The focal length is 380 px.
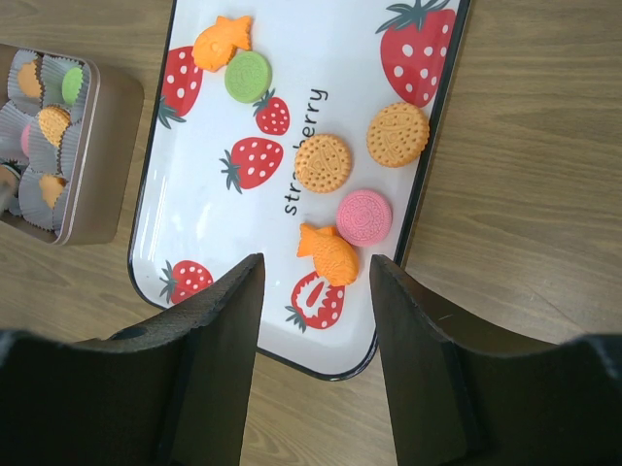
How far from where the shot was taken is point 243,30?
0.329m

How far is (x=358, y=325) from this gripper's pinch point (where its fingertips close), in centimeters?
16.8

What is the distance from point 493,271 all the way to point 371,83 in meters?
0.169

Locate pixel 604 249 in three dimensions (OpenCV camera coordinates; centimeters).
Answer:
(18.9, 0.9, 24.5)

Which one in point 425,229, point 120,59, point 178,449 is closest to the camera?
point 178,449

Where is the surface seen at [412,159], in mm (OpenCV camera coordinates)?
(69, -54, 271)

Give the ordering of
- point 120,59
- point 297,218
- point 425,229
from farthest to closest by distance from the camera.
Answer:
point 120,59 → point 297,218 → point 425,229

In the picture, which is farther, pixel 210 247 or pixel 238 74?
pixel 210 247

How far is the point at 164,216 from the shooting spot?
37.9 cm

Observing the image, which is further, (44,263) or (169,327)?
(44,263)

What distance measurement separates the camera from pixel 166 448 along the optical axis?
6.5 centimetres

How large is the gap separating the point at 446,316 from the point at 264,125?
27.9cm

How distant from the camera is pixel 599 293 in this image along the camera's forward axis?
9.72 inches

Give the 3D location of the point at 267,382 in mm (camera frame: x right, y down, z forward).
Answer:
(-43, 133, 345)

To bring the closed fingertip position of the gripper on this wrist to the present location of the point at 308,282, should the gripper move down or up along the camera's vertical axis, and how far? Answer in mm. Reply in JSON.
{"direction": "down", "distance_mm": 22}

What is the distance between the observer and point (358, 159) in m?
0.302

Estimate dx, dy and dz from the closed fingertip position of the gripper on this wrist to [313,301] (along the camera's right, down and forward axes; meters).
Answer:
(0.000, 0.039, 0.171)

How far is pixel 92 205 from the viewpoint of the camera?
376 millimetres

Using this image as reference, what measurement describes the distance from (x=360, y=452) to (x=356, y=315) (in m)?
0.117

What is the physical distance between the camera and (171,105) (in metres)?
0.367

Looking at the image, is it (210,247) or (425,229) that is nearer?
(425,229)

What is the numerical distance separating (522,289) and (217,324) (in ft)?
0.798

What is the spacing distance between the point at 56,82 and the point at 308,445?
0.452 metres

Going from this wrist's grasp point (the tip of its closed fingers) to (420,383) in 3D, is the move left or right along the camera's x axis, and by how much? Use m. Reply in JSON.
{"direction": "right", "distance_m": 0.023}

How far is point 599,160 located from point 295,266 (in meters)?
0.230

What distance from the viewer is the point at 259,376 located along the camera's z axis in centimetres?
34.8

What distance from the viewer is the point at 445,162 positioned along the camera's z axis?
0.281 m
